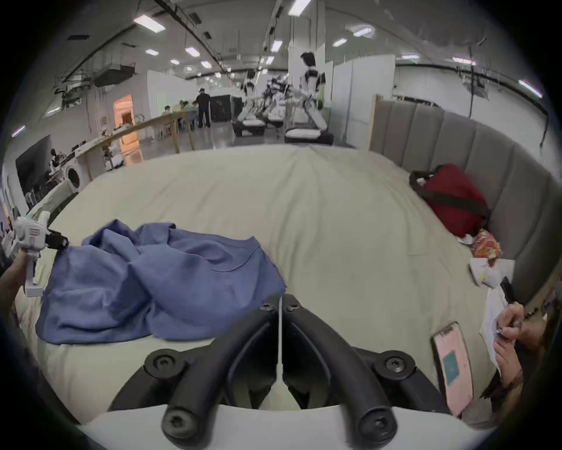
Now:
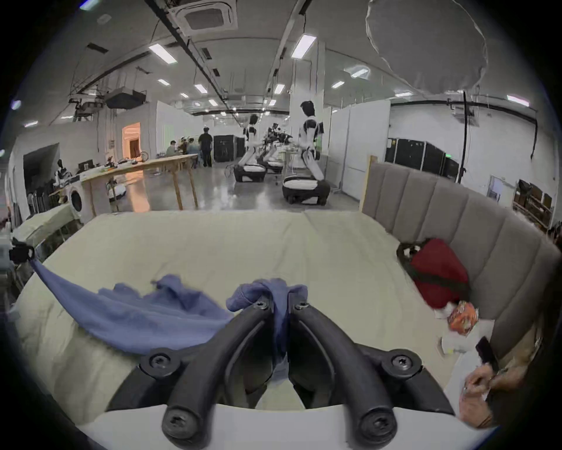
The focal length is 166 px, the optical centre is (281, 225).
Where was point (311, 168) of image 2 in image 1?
[313, 116]
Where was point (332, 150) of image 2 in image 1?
[335, 103]
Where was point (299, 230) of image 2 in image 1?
[305, 157]
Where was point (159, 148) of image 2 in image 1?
[153, 114]
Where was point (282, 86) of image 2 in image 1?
[279, 43]
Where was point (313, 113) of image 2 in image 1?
[314, 64]
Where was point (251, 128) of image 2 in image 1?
[249, 83]
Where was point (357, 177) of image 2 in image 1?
[361, 130]
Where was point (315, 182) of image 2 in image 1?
[318, 131]
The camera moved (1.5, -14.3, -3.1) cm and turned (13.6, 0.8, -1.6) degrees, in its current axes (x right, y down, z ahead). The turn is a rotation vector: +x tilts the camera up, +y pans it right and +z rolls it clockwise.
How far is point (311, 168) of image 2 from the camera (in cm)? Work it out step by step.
Same point in image 1: (313, 116)
Lens distortion: too large to triangulate
Estimated depth ~ 228.1 cm
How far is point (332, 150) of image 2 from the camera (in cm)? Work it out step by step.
Same point in image 1: (335, 103)
Lens distortion: too large to triangulate
Estimated depth ~ 327.2 cm
